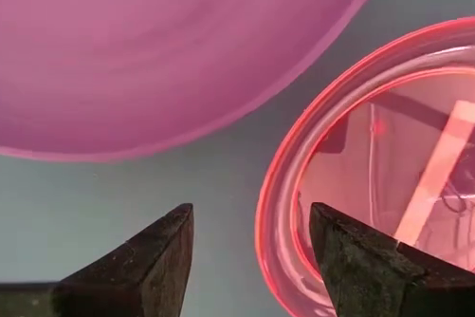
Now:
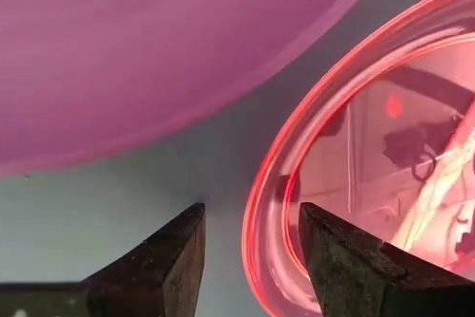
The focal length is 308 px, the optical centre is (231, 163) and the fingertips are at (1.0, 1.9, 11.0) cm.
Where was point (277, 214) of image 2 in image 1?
[287, 217]
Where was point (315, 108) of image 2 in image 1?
[314, 121]
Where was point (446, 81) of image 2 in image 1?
[426, 107]
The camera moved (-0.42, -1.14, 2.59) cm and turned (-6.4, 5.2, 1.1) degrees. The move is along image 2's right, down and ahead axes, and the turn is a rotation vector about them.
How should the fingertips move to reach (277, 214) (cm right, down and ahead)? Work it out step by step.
Match in image 1: (287, 217)
Lens distortion: small
Corrected for the turn = (287, 217) rotated by (6.4, -5.2, -1.1) degrees = (259, 181)
Parallax in y = 181 - 214 = -33 px
Pixels from centre = 181 - 163 = 18 px
Depth = (focal length * move down - pixels from centre * move ahead) / parallax = (308 * (-1.14) - 18 * 2.59) / (-33) = (-351.12 - 46.62) / (-33) = -397.74 / (-33) = 12.1 cm
Right of the camera = (x - centre x) * depth / focal length = (277 - 231) * 12.1 / 308 = 1.8 cm
Down from the camera = (y - centre y) * depth / focal length = (214 - 163) * 12.1 / 308 = 2.0 cm
Offset = (right, down, depth) - fingertips = (1.8, 2.0, 12.1) - (1.0, 1.9, 11.0) = (0.8, 0.1, 1.1) cm
Is that point where the fingertips would close? maybe
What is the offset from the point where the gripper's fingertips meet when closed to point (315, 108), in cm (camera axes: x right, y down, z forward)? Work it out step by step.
Match in image 1: (314, 121)
Lens distortion: small
Corrected for the turn = (314, 121) rotated by (6.4, -5.2, -1.1) degrees = (285, 85)
Parallax in x = 285 - 315 = -30 px
Pixels from centre = 285 - 231 = 54 px
Depth = (focal length * move right - pixels from centre * move ahead) / parallax = (308 * (-0.42) - 54 * 2.59) / (-30) = (-129.36 - 139.86) / (-30) = -269.22 / (-30) = 9.0 cm
Right of the camera = (x - centre x) * depth / focal length = (315 - 231) * 9.0 / 308 = 2.5 cm
Down from the camera = (y - centre y) * depth / focal length = (108 - 163) * 9.0 / 308 = -1.6 cm
Offset = (right, down, depth) - fingertips = (2.5, -1.6, 9.0) - (1.0, 1.9, 11.0) = (1.5, -3.5, -2.0) cm
Is that point where the fingertips would close? no
